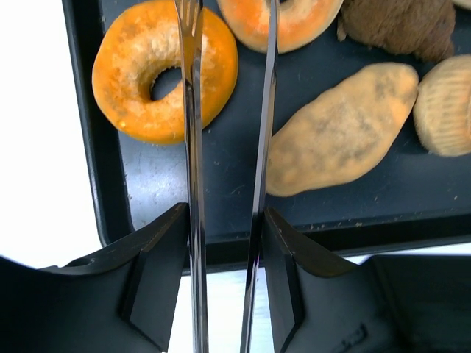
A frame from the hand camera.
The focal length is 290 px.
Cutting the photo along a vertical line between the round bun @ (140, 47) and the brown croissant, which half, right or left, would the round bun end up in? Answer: left
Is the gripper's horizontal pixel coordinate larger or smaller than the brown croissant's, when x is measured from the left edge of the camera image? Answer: smaller
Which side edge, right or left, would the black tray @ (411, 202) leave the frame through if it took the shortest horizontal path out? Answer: right
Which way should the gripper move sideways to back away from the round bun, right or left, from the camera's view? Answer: right
